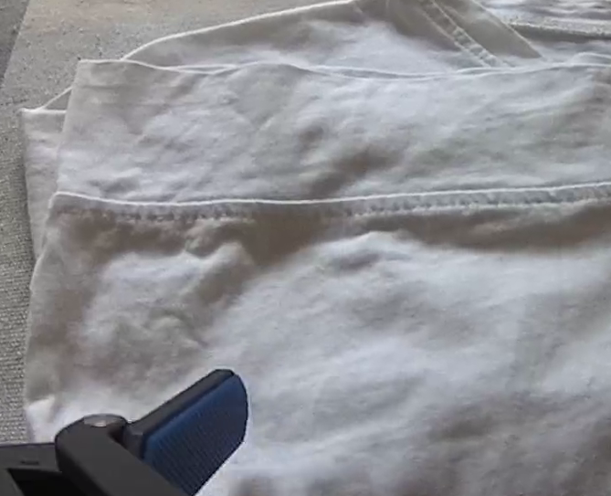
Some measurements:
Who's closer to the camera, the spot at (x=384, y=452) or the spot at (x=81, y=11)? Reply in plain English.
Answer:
I'd say the spot at (x=384, y=452).
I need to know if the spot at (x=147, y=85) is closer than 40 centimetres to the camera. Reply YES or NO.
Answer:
YES
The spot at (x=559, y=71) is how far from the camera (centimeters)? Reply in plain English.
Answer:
22.5 centimetres, roughly.
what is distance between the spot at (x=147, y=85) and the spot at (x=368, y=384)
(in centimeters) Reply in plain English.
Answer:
The distance is about 12.6 centimetres.
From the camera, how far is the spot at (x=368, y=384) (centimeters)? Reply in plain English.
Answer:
It's about 17.3 centimetres away.
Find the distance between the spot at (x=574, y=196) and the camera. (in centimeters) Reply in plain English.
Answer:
The camera is 19.9 centimetres from the spot at (x=574, y=196).
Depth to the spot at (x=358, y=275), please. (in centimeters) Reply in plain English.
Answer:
That's 19.1 centimetres.
